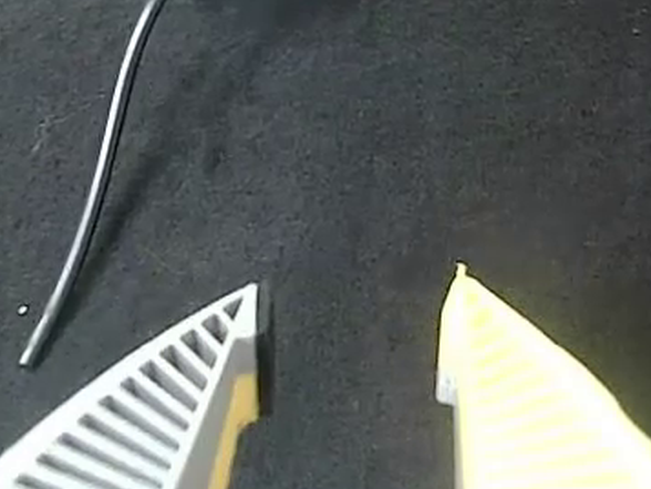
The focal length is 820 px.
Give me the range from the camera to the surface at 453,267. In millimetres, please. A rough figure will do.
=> 214
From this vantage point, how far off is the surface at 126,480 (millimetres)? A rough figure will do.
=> 96
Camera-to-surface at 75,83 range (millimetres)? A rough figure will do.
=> 261
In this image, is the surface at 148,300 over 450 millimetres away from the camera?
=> No.
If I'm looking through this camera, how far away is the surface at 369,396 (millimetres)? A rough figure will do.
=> 207
